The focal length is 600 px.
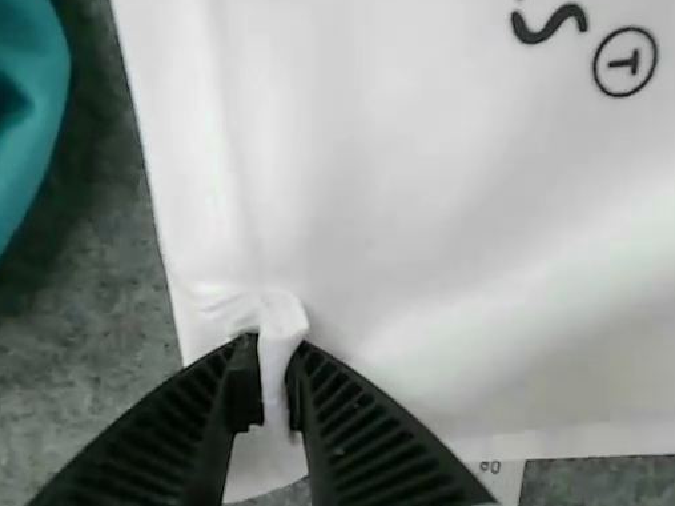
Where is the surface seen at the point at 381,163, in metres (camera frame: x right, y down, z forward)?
(0.008, -0.017, 0.115)

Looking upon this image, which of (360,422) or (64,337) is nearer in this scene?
(360,422)

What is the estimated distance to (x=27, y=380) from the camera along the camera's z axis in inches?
5.11

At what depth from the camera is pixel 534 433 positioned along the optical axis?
0.133 meters

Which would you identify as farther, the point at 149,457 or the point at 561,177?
the point at 561,177

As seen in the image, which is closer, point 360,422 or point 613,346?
point 360,422

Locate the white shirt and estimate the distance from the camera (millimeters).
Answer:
(418, 179), 116 millimeters

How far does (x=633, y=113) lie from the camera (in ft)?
0.376

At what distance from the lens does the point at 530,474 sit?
0.138m

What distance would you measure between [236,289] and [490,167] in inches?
2.13

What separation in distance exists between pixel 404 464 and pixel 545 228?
0.180 ft

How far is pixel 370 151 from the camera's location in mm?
114

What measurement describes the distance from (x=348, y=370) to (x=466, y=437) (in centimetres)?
3.7

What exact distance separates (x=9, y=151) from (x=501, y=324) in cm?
9.4

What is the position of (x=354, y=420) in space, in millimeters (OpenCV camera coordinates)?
(3, 27, 99)

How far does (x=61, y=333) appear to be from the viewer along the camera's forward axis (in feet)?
0.417

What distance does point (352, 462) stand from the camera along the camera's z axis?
0.299 ft

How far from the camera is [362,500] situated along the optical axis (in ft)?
0.280
